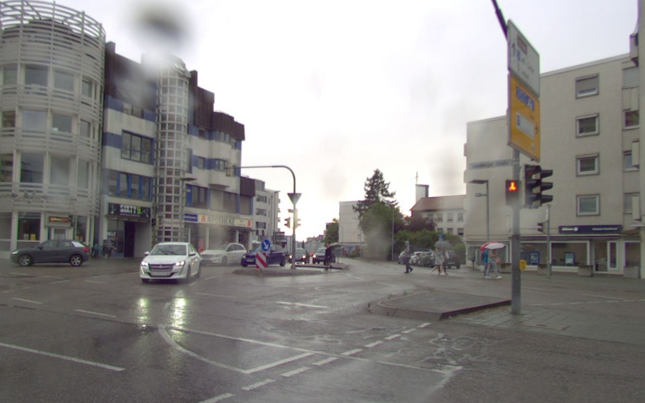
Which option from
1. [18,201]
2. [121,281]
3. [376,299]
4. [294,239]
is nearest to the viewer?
[376,299]

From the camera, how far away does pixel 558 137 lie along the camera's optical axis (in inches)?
1519

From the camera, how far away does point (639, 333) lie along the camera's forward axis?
8.90m

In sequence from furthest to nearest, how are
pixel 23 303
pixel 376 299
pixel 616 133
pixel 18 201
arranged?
1. pixel 616 133
2. pixel 18 201
3. pixel 376 299
4. pixel 23 303

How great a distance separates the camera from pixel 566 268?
1468 inches

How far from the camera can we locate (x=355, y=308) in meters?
11.8

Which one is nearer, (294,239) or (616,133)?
(294,239)

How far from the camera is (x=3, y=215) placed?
31934 mm

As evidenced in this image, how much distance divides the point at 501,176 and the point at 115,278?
4005 centimetres

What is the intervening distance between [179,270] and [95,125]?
23.8 metres

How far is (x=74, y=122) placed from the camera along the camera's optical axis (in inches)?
1352

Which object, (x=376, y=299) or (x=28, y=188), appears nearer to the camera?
(x=376, y=299)

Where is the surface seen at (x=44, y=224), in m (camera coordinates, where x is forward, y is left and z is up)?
(32.22, 19.10, -1.52)

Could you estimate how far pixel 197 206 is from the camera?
49505mm

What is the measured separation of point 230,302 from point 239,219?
4179 cm

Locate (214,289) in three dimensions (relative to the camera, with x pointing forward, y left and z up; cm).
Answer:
(1604, 358, -283)

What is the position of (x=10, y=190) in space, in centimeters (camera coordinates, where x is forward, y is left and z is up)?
(3150, 2107, 81)

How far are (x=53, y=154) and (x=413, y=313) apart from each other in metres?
31.2

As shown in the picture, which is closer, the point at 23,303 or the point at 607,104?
the point at 23,303

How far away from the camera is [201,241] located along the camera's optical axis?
5807 cm

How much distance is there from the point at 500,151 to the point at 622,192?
1606 centimetres

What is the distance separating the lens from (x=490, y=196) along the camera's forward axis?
5102 cm

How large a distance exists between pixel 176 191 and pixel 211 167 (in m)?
6.57
